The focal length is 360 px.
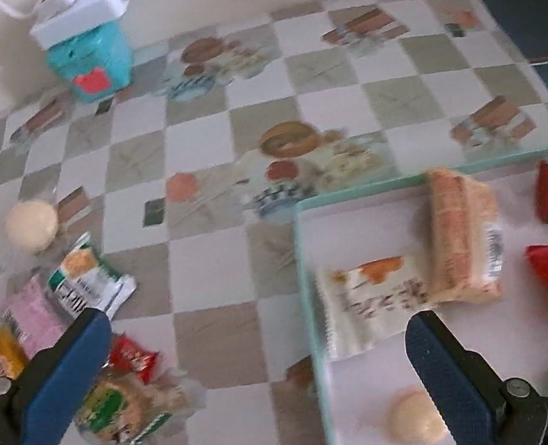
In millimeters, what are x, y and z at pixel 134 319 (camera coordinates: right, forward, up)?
(-108, 257, -78)

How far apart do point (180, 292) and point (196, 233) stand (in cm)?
4.9

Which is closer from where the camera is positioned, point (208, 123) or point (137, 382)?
point (137, 382)

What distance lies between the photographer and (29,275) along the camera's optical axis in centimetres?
28.7

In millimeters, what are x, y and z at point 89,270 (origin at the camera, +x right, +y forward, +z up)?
(-145, 252, -39)

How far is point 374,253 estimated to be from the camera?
0.248 metres

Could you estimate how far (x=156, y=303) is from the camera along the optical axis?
0.854ft

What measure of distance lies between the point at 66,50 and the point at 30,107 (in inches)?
5.97

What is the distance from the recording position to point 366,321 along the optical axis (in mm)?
214

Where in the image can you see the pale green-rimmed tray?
(513, 339)

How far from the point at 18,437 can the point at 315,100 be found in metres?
0.323

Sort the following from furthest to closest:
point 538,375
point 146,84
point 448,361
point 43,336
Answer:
point 146,84, point 43,336, point 538,375, point 448,361

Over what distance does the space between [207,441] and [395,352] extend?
5.67 inches

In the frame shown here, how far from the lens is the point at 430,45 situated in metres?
0.325

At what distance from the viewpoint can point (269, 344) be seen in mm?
238

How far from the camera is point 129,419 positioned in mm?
206

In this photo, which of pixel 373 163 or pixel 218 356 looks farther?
pixel 373 163

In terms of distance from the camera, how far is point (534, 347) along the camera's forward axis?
0.200 metres
